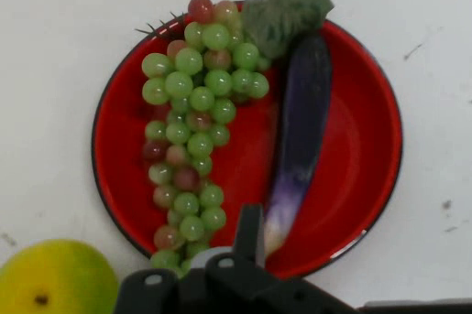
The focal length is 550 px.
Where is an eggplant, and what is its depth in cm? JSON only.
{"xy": [306, 102], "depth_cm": 43.3}
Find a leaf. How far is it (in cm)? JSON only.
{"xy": [296, 6], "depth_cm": 45.3}
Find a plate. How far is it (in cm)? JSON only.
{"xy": [357, 169], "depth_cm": 46.1}
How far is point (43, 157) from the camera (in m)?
0.461
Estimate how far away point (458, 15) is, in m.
0.522
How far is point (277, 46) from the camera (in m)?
0.452
